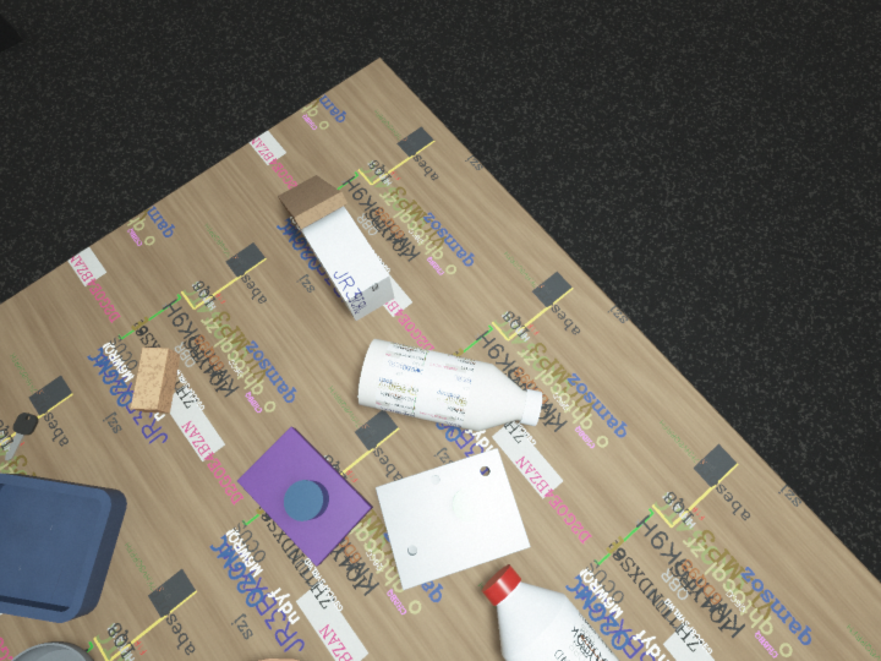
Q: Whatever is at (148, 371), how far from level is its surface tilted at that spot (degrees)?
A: 0
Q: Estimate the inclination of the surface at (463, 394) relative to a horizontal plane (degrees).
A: 13
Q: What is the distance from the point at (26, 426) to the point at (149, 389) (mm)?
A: 124
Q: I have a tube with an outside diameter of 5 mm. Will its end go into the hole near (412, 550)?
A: Yes.
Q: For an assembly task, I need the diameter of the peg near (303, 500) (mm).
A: 32
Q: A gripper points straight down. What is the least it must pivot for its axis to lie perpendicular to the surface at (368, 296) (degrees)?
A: 90
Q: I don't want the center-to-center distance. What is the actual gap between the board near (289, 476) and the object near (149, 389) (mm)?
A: 94
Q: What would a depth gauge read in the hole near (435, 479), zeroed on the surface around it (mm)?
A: 13
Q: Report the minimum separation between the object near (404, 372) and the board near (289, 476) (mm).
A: 55
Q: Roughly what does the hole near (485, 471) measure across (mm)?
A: 9
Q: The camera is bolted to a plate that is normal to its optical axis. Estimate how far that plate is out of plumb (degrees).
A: 74
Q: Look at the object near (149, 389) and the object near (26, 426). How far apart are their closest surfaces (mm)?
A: 96
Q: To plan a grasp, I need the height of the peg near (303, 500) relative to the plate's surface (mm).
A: 25
